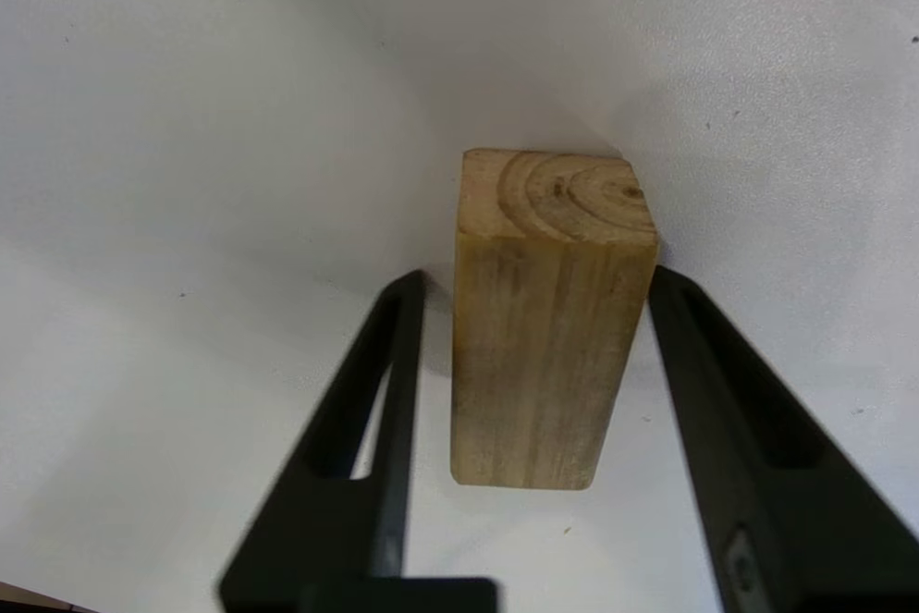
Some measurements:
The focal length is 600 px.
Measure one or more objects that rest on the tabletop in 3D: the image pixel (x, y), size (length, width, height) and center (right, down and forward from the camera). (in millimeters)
wooden block: [556, 262], [64, 30, 26], [15, 4, 116] mm

